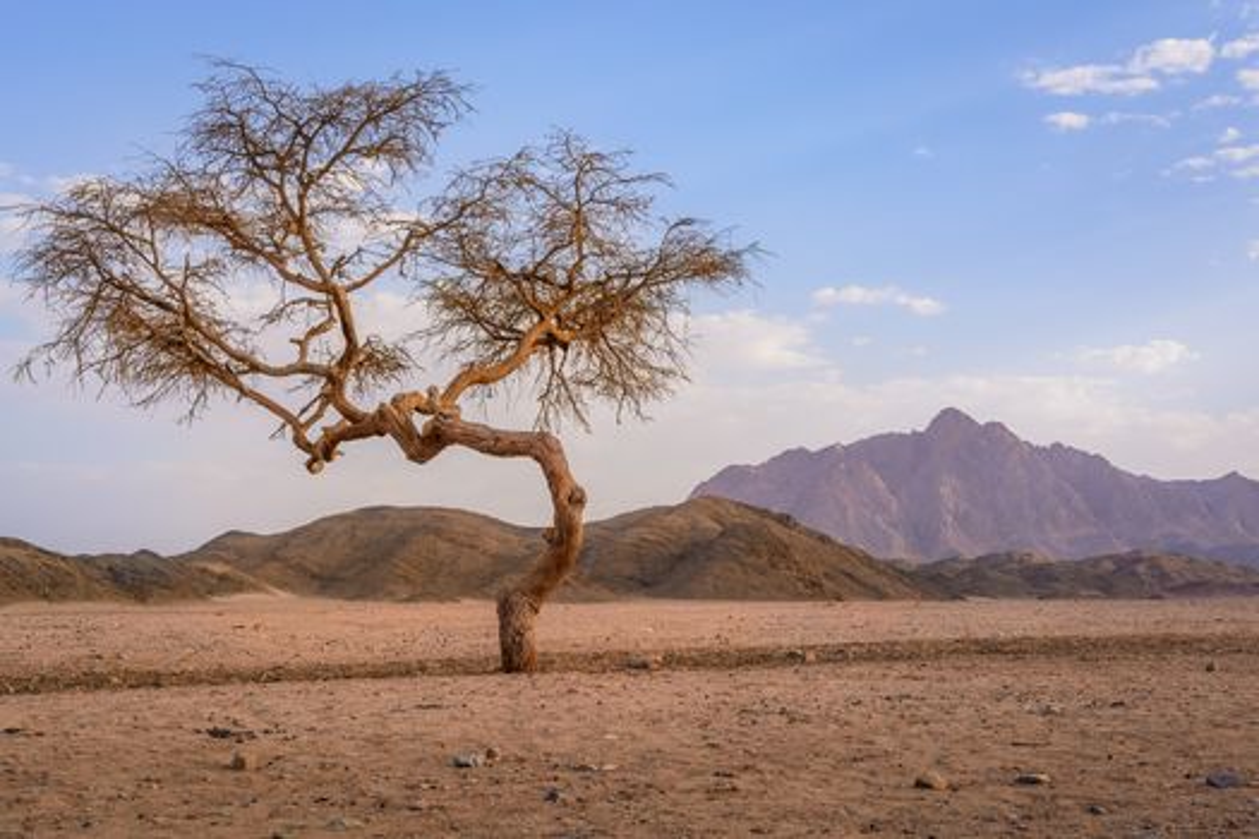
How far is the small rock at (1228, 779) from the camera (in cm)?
820.3
